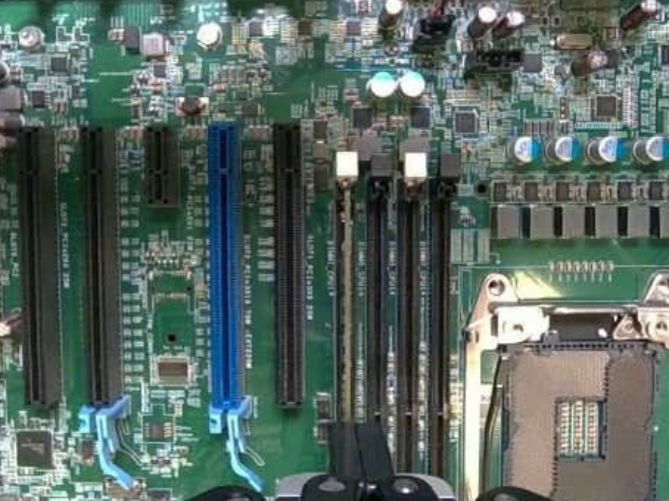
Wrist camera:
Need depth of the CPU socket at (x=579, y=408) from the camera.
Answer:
7.8 inches
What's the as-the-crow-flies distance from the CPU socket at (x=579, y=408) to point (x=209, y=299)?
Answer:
5.0 inches
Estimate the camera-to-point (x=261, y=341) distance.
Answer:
7.6 inches
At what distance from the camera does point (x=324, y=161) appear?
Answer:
7.4 inches
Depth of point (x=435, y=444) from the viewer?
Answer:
7.7 inches
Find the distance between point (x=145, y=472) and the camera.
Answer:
7.7 inches
